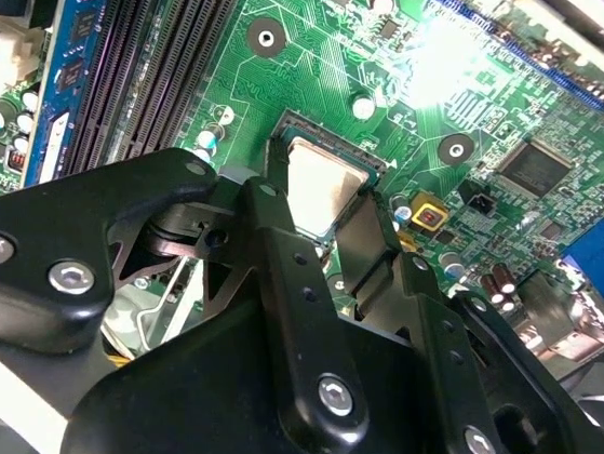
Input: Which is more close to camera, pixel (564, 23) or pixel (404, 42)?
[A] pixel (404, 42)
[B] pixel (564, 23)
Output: [B] pixel (564, 23)
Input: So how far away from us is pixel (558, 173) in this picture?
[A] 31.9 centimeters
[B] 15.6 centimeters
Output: [B] 15.6 centimeters
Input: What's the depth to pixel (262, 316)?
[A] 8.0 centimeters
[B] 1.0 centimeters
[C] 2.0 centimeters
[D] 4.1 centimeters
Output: [A] 8.0 centimeters
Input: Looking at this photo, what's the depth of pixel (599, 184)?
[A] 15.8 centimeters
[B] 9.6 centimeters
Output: [A] 15.8 centimeters
